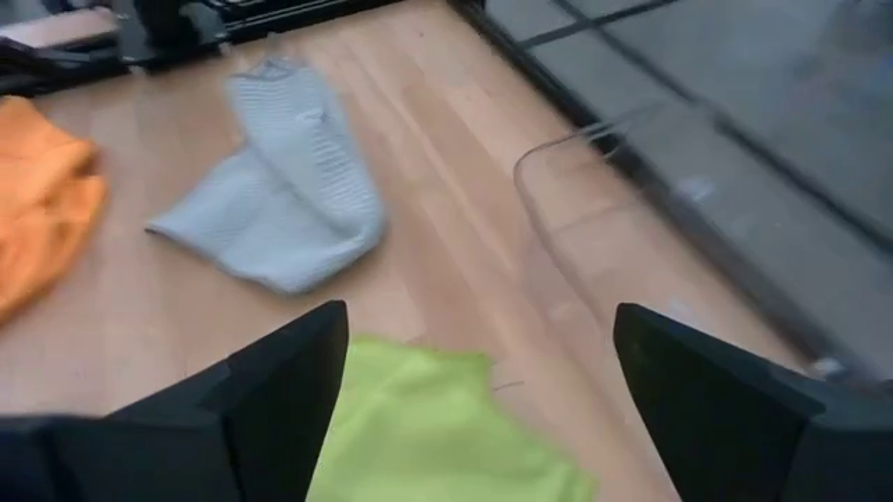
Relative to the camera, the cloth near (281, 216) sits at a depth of 423 mm.
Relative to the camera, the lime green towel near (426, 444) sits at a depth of 315 mm.
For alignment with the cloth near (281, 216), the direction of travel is left.
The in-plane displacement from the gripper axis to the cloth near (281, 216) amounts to 164 mm left and 63 mm down.
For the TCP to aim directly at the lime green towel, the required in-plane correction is 25 mm left and 180 mm down.
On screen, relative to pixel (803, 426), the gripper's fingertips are higher.
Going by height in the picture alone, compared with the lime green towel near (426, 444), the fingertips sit higher.
